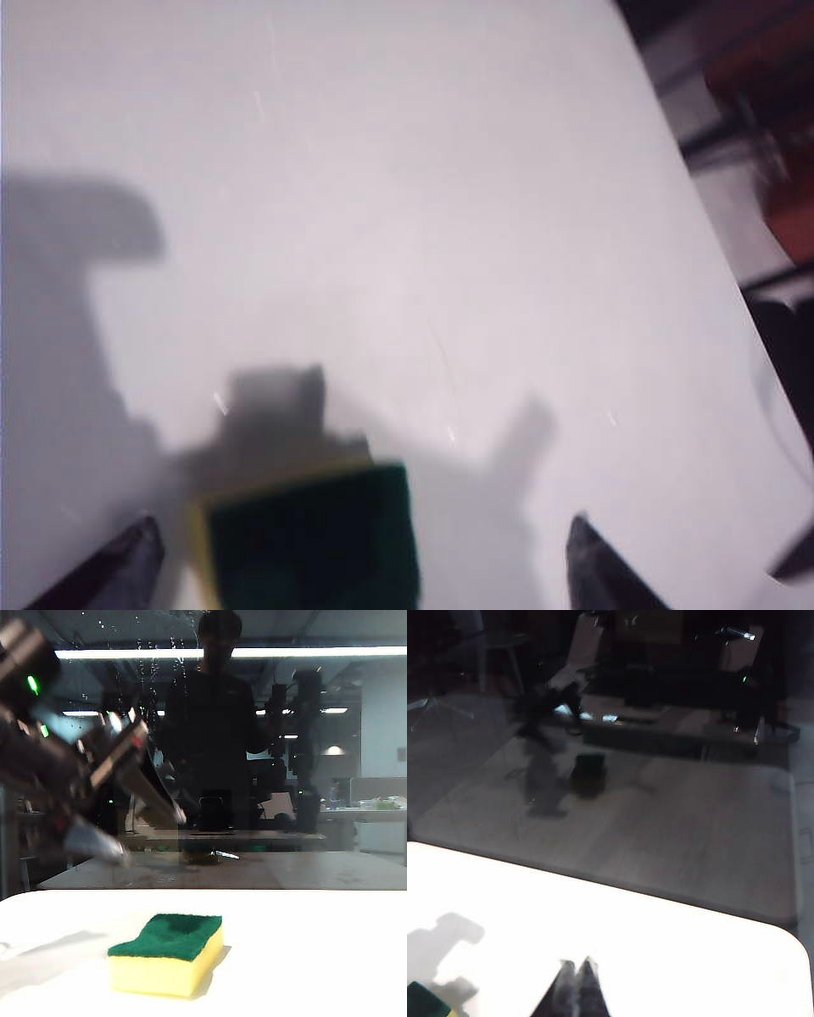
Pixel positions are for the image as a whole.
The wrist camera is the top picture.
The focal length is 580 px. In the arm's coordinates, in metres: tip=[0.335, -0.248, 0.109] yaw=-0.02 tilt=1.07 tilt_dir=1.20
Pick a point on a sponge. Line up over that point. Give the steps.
Sponge: at (312, 547)
Spot straight below the gripper: (212, 556)
Gap right in the image ≈ 0.029 m
Gap up in the image ≈ 0.004 m
Image right, in the arm's axes = (cos(yaw), sin(yaw)) = (cos(-0.02), sin(-0.02)) = (1.000, -0.020)
Image up, in the arm's axes = (-sin(yaw), cos(yaw)) = (0.020, 1.000)
Move = gap right × image right + gap up × image up = 0.029 × (1.000, -0.020) + 0.004 × (0.020, 1.000) = (0.029, 0.003) m
New position = tip + move = (0.335, -0.248) + (0.029, 0.003) = (0.364, -0.245) m
Length of the move = √(0.029² + 0.003²) = 0.029 m
Already lined up (within 0.02 m)? 0.029 ≥ 0.02, so no
